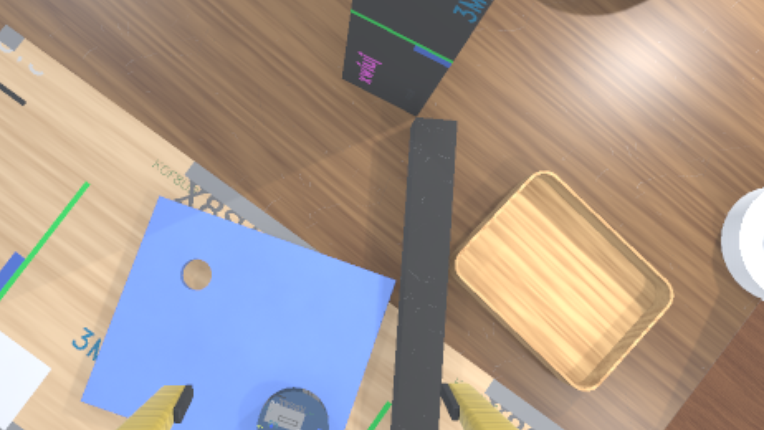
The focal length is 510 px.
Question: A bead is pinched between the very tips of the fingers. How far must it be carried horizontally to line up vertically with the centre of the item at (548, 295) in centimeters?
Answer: 18.3

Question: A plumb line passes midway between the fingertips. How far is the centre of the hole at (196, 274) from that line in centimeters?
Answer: 9.5

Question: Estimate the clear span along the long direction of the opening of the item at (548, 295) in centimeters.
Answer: 13.5

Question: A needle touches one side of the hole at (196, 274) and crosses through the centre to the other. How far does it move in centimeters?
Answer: 2.3

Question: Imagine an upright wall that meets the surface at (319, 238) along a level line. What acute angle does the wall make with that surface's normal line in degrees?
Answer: 0

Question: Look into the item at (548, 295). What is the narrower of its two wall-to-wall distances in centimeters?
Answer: 10.1

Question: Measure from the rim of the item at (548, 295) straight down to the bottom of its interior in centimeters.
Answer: 1.7

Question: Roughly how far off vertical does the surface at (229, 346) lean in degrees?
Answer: 90

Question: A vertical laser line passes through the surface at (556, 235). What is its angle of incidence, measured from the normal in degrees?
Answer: 0

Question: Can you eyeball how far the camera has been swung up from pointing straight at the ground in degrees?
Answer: 9

